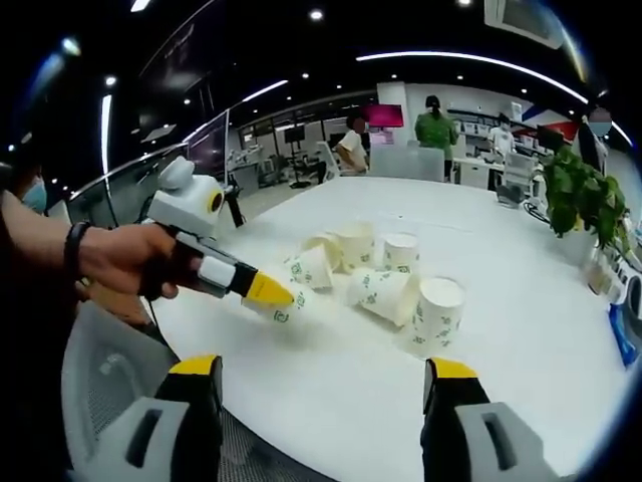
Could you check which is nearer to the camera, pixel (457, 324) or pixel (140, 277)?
pixel (140, 277)

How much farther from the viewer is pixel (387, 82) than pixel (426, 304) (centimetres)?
approximately 297 cm

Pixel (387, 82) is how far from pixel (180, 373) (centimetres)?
approximately 509 cm

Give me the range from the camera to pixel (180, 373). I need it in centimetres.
approximately 7 cm

